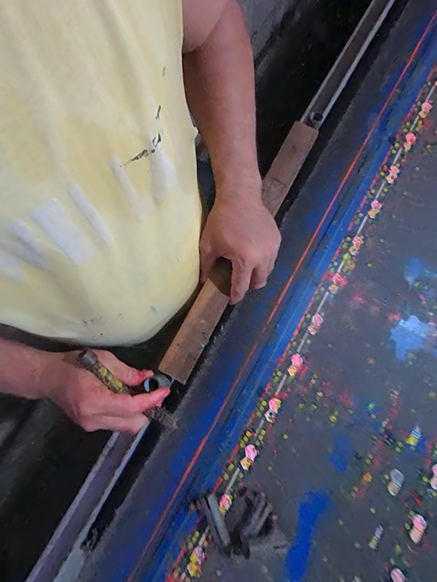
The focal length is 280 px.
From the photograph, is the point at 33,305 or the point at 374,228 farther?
the point at 374,228

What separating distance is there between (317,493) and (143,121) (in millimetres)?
501

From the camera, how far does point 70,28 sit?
15.4cm

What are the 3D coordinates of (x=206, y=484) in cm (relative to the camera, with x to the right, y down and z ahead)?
(-1.8, 28.4, 40.6)

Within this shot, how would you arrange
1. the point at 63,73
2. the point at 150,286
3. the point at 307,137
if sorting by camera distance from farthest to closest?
the point at 307,137 > the point at 150,286 > the point at 63,73

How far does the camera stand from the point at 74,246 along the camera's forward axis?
231 millimetres

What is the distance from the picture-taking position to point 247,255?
341 mm

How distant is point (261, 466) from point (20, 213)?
1.414 ft

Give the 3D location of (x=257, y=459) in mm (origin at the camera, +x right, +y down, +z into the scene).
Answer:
(57, 250, 412)

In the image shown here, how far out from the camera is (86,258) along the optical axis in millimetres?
245

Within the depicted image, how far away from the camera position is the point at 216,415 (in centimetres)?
43.3

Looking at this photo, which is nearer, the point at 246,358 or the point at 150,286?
the point at 150,286

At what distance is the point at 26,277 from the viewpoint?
0.231 m

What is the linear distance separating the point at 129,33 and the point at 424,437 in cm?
58.0

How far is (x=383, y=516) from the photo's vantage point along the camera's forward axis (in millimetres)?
396

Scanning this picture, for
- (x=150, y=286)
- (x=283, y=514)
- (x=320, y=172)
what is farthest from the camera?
(x=320, y=172)

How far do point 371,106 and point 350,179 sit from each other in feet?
0.537

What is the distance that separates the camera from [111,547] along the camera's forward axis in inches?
15.74

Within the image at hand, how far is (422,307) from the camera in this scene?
0.449 metres

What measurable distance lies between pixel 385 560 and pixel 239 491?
0.718 ft

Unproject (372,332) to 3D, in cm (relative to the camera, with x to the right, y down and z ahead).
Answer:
(24.5, 6.6, 44.2)

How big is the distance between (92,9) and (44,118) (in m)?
0.066

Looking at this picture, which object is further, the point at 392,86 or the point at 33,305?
the point at 392,86
